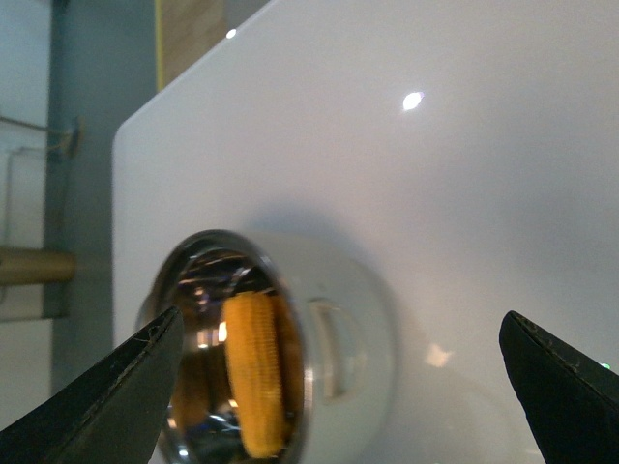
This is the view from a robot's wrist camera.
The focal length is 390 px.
* **distance from fingertips to the corn at (252, 358):** 0.29 metres
